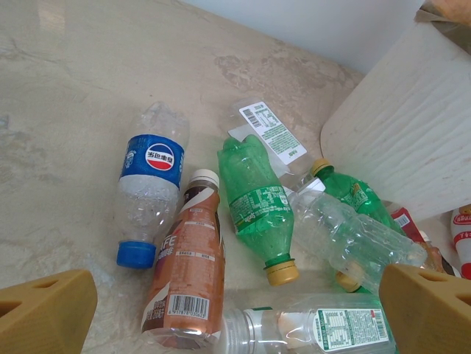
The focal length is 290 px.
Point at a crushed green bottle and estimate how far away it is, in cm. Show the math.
Location: (257, 203)
Endpoints: (239, 140), (283, 284)
Apparent size = √((283 - 239)² + (284 - 140)²) = 151 px
Real size ≈ 15.4 cm
Depth = focal length · real size / apparent size = 290 · 15.4 / 151 = 29.6 cm
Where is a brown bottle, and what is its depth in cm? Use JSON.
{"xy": [188, 269], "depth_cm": 21.4}
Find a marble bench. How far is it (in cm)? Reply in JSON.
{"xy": [66, 96], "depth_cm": 31.7}
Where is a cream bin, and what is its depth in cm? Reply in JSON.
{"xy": [405, 133], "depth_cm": 33.1}
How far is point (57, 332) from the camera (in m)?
0.078
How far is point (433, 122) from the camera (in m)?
0.305
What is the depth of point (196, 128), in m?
0.372
